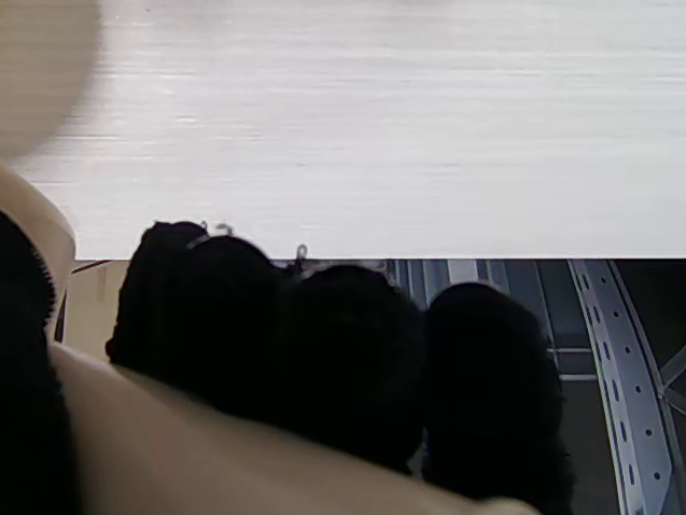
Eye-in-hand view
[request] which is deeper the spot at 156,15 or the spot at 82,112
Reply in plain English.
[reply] The spot at 82,112 is the more distant one.
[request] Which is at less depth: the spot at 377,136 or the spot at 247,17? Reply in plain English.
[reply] The spot at 247,17 sits closer.
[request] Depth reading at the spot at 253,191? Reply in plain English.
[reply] Around 10.3 inches.
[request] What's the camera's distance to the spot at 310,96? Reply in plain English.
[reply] 8.1 inches, roughly.
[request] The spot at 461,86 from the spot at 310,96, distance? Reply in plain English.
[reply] Estimated: 2.1 inches.
